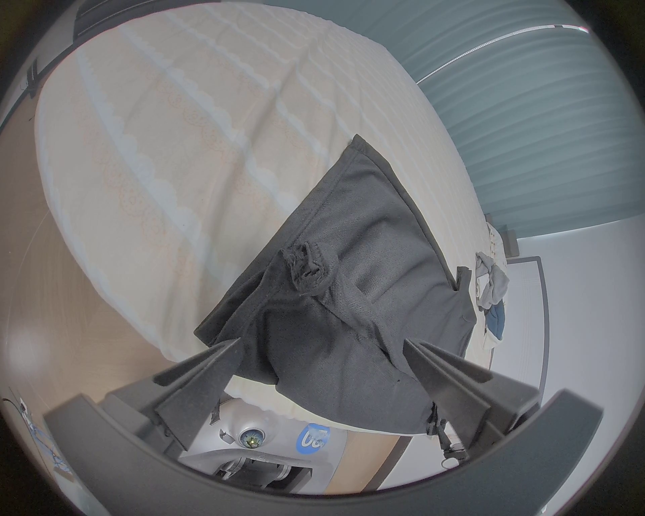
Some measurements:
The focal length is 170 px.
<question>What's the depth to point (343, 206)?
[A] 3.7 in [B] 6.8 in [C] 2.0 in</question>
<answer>B</answer>
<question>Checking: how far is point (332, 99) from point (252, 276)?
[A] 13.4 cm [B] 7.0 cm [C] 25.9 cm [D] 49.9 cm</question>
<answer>C</answer>
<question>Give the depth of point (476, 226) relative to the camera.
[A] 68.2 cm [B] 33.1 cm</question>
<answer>A</answer>
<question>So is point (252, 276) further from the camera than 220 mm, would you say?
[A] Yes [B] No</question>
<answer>B</answer>
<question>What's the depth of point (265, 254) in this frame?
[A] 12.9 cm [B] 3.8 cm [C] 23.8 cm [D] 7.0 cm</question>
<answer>A</answer>
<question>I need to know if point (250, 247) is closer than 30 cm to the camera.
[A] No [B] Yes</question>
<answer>B</answer>
